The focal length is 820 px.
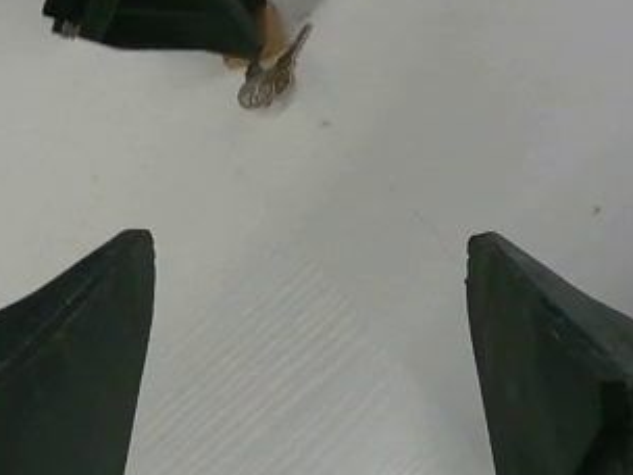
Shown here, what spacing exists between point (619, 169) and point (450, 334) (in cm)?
9.9

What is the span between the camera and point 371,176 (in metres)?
0.374

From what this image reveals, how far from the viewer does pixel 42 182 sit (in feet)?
1.411

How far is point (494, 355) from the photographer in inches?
5.09

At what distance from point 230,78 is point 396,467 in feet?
0.662

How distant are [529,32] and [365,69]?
3.09 inches

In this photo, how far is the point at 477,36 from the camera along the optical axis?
0.374 meters

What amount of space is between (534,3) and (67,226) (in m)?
0.255

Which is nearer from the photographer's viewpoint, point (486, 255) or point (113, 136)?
point (486, 255)

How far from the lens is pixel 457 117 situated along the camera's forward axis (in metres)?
0.368

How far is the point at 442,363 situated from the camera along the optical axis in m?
0.344

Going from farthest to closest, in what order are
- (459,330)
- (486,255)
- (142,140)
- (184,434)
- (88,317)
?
(142,140)
(184,434)
(459,330)
(486,255)
(88,317)

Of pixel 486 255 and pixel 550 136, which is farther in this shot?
pixel 550 136

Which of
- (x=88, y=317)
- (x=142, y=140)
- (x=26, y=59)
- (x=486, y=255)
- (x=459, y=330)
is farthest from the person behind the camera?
(x=26, y=59)

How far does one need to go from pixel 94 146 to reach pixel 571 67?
0.241 m

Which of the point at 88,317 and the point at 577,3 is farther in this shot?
the point at 577,3

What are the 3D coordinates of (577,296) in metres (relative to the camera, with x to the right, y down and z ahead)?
(0.035, 0.008, 0.110)

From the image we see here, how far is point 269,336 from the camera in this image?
37.0cm

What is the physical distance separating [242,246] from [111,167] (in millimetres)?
88

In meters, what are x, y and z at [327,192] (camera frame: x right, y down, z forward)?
(0.005, -0.021, 0.379)

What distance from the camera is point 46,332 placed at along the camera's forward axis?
0.097 metres

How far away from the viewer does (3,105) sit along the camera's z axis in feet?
1.480

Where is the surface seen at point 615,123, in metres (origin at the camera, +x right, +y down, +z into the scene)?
(0.128, -0.049, 0.345)
